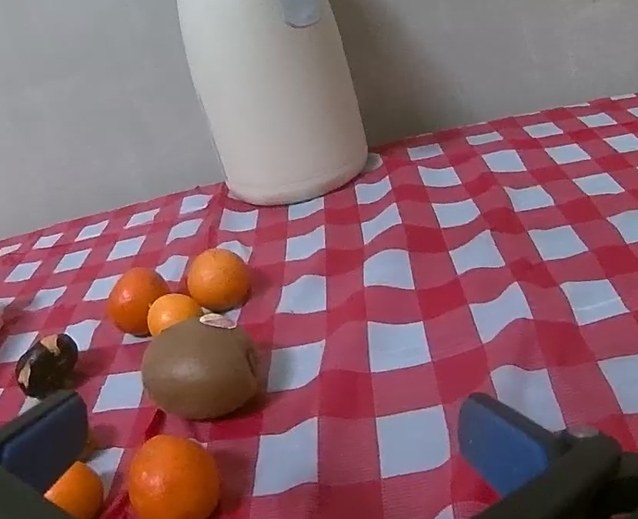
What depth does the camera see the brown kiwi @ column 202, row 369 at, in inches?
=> I'd say 10.0 in.
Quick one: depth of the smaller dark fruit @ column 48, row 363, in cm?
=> 30.0 cm or so.
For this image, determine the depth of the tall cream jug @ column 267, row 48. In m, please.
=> The tall cream jug @ column 267, row 48 sits about 0.407 m away.
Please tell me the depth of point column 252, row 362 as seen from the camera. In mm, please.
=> Estimated at 266 mm.
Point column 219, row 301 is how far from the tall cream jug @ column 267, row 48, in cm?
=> 19.5 cm or so.
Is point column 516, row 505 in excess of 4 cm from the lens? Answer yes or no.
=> yes
